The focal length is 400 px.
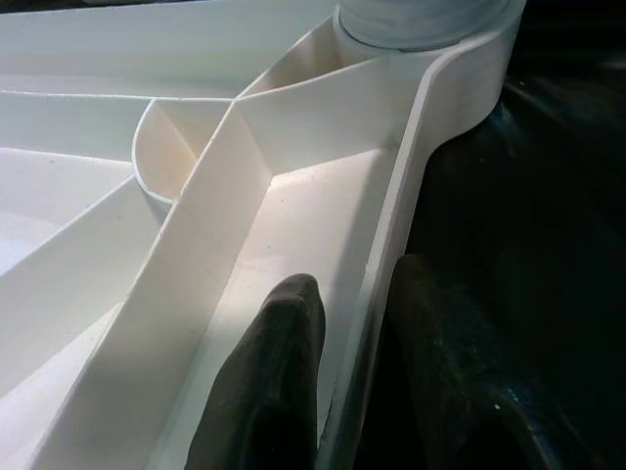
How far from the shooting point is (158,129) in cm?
15.1

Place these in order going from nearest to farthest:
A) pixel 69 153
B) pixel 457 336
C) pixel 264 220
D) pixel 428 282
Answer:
pixel 457 336 < pixel 428 282 < pixel 264 220 < pixel 69 153

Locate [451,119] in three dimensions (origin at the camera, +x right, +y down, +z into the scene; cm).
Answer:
(4.5, -3.8, 13.1)

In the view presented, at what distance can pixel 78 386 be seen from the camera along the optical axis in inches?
3.62

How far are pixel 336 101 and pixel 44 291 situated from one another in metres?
0.115

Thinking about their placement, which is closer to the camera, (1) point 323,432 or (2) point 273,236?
(1) point 323,432

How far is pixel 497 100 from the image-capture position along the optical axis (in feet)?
0.459

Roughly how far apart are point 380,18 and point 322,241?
0.230 feet

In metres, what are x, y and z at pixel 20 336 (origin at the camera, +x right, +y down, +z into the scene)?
(-0.094, 0.033, 0.127)

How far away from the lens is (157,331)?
113 millimetres

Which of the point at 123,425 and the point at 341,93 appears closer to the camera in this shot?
the point at 123,425

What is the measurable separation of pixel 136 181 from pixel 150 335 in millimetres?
61

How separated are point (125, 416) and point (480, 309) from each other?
92 mm

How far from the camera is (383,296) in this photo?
0.303 ft

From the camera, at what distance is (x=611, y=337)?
92 millimetres

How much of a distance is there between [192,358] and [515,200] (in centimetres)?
11.1

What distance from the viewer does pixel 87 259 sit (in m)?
0.139

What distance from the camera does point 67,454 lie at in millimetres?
90

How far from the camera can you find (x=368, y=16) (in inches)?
4.72

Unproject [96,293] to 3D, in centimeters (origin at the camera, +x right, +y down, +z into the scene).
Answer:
(-8.0, 2.2, 14.5)

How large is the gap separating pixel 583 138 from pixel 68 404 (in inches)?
6.33

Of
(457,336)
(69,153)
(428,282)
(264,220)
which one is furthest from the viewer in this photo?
(69,153)
